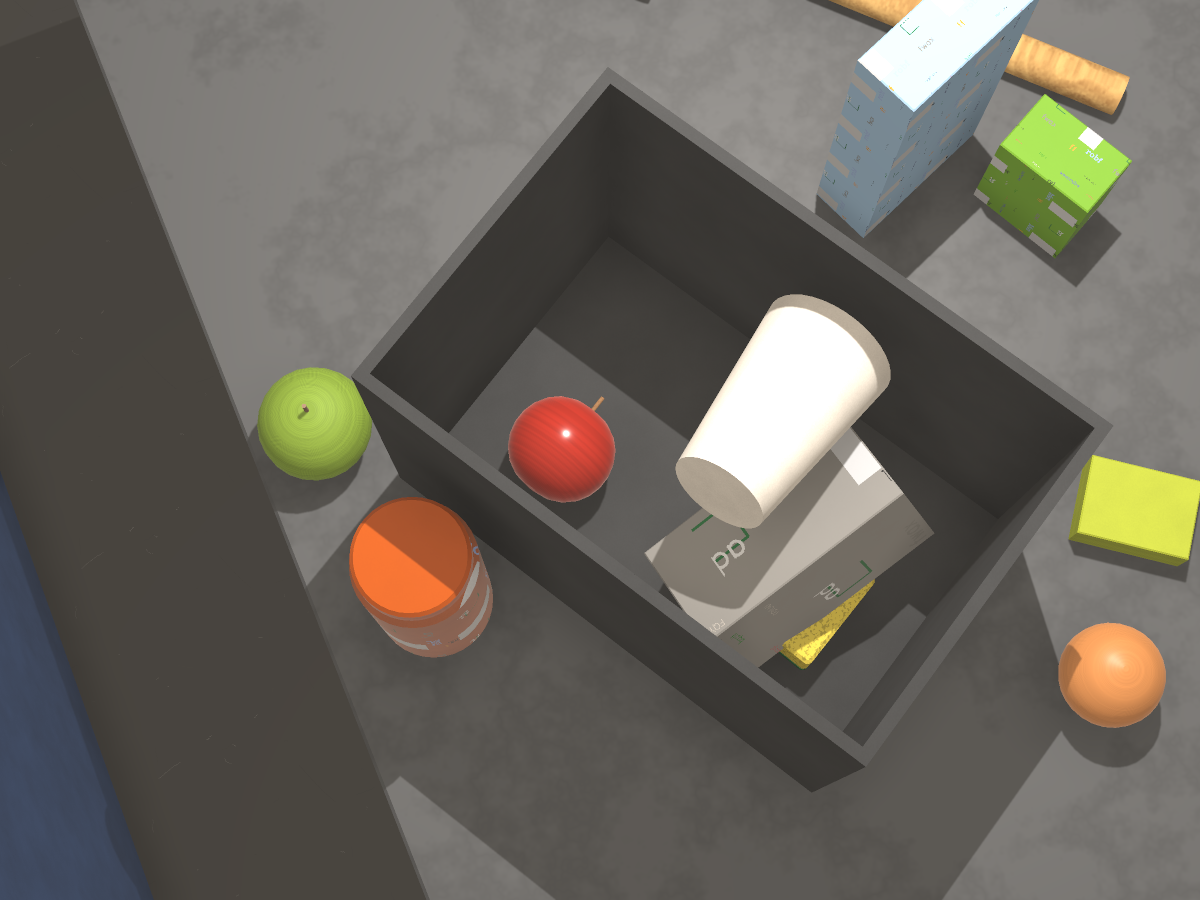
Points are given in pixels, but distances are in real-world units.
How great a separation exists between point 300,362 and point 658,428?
21.8 centimetres

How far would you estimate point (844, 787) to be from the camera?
104.1cm

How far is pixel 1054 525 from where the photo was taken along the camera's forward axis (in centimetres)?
107.6

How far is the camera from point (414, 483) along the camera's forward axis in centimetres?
106.0

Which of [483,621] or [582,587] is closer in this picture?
[582,587]

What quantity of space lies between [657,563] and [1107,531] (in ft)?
0.88

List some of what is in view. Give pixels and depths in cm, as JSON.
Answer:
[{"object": "box", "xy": [1050, 175], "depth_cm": 104.4}]

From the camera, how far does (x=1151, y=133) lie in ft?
3.72

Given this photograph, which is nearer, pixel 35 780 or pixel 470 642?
pixel 470 642

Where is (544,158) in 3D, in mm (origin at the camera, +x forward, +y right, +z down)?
(895, -27, -142)

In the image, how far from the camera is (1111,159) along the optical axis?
3.432ft

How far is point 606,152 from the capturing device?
3.225ft

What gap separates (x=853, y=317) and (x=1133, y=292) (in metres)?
0.25

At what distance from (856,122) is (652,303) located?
17.6cm

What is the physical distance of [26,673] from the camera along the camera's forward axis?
1.50 metres

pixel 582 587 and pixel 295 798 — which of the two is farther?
pixel 295 798

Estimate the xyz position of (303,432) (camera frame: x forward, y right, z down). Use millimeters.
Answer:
(1029, -166, -10)

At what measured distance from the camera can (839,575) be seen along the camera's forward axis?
0.99 metres
